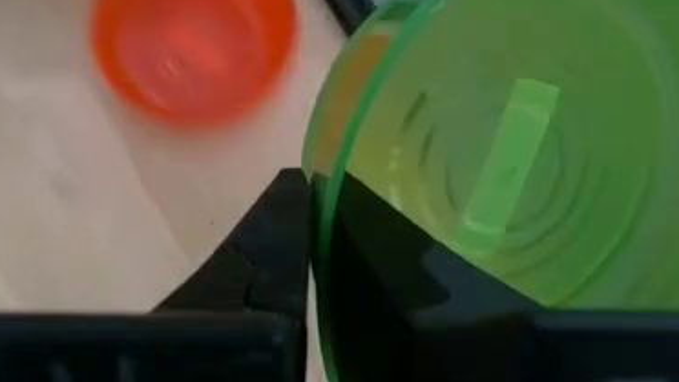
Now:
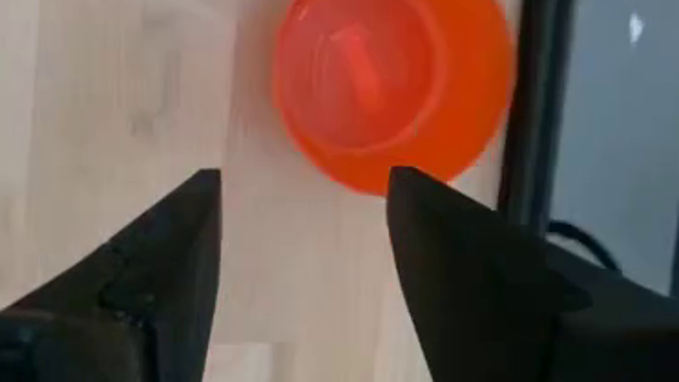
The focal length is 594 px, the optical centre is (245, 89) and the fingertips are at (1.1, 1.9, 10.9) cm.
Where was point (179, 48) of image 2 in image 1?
[53, 119]
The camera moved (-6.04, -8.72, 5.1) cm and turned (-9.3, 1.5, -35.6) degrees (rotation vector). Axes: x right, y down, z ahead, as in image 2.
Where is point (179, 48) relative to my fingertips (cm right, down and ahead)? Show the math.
Same point in image 1: (53, 119)
Lens distortion: small
With the camera's turn undone = (53, 119) rotated by (9.3, -1.5, 35.6) degrees = (81, -98)
Shift in y = -98 - 48 = -146 px
Pixels from centre = -98 - 89 = -187 px
Depth = (focal length * move down - pixels from centre * move ahead) / shift = (594 * (-8.72) - (-187) * 5.1) / (-146) = (-5179.68 - (-953.7)) / (-146) = -4225.98 / (-146) = 28.9 cm
Right of the camera = (x - centre x) * depth / focal length = (179 - 245) * 28.9 / 594 = -3.2 cm
Down from the camera = (y - centre y) * depth / focal length = (48 - 89) * 28.9 / 594 = -2.0 cm
From the fingertips = (right, down, depth) - fingertips = (-3.2, -2.0, 28.9) - (1.1, 1.9, 10.9) = (-4.3, -3.9, 18.0) cm
Would the fingertips close on that exact spot? no
